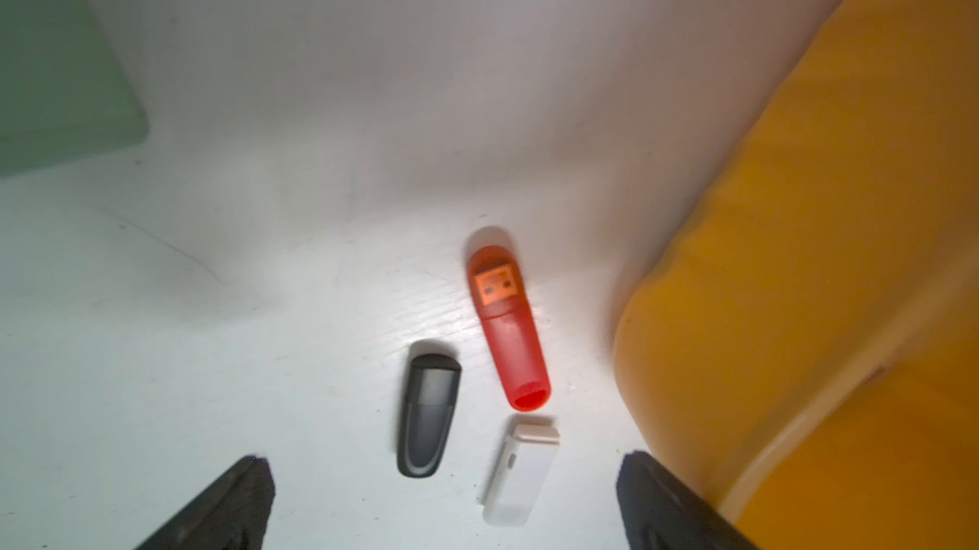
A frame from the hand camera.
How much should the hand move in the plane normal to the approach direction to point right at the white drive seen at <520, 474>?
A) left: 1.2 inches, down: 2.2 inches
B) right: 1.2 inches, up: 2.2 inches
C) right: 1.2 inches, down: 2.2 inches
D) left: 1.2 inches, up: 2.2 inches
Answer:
C
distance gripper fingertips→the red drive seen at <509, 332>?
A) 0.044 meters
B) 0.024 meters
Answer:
A
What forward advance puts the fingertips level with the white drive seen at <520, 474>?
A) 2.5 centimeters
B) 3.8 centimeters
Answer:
B
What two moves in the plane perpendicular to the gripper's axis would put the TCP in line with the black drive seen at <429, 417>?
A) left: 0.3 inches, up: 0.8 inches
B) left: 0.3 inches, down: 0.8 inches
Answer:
B
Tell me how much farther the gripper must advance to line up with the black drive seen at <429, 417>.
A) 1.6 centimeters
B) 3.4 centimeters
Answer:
B
